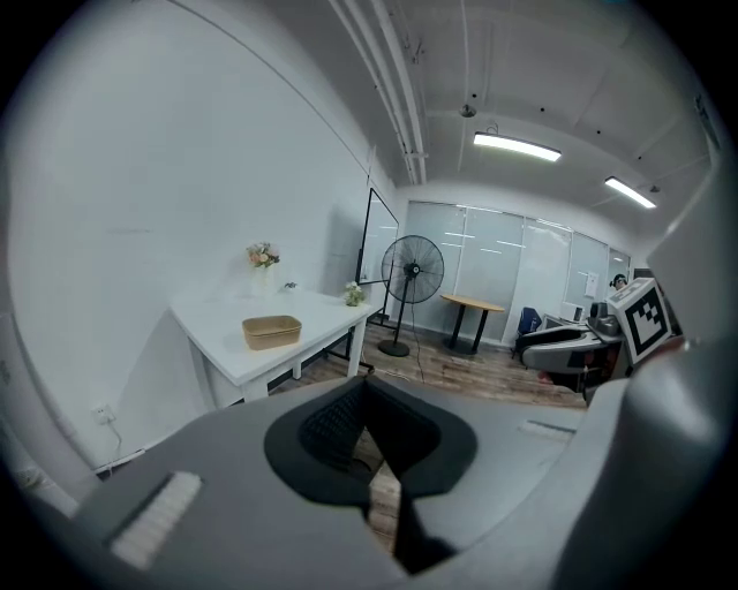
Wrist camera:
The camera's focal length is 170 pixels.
The depth of the point at (403, 233) minus the depth of the point at (436, 363) comes out to 1.32 metres.
The depth of the point at (412, 302) minus the depth of the point at (269, 330) comes out to 1.50 metres.
From the lens, the point at (216, 390) is about 0.71 metres away.
The distance between the lens and the point at (494, 241) is 2.70 metres.
The distance from the camera to the point at (423, 322) is 3.21 metres.
